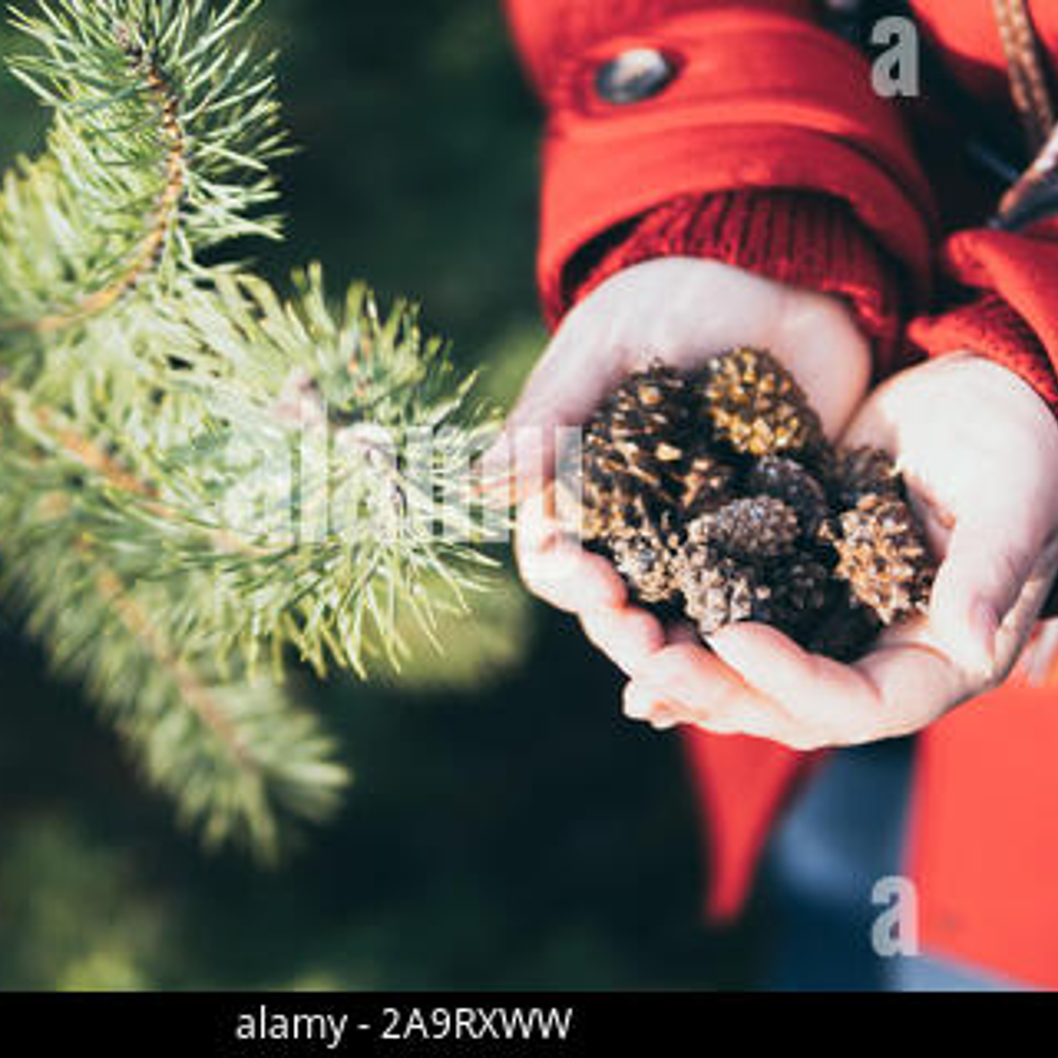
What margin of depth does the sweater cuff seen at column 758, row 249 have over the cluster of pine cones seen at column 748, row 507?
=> approx. 49 millimetres
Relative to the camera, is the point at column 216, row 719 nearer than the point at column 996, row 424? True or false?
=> false
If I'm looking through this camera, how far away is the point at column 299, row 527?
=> approx. 300 millimetres
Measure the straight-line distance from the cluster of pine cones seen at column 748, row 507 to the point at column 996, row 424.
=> approx. 83 millimetres
